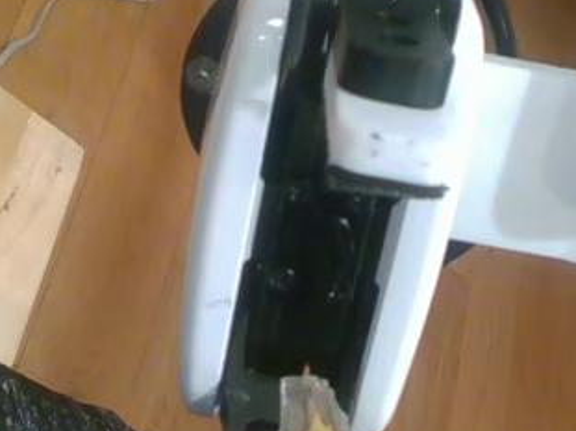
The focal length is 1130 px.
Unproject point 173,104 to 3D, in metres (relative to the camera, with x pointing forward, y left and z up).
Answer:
(1.907, 0.191, 0.185)

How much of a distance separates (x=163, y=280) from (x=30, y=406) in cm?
125.6

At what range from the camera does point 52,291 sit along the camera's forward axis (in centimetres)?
163.3

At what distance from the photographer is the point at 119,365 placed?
169.3cm

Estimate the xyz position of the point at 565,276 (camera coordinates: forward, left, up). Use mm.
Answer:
(2767, -688, -151)

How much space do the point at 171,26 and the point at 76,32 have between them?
20.9 cm

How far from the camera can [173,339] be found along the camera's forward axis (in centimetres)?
178.4

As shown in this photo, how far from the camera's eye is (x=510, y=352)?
2.500 metres

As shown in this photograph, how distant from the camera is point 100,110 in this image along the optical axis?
1788 mm

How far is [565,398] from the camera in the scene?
2.642 metres

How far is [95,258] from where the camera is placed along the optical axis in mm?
1702

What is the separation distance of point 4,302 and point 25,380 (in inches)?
4.72

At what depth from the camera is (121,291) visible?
172.4 cm

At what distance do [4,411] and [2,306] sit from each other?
13.5 centimetres

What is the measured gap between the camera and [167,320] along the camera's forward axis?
5.845ft

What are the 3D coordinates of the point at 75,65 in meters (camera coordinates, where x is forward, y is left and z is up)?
(1.774, 0.327, 0.230)
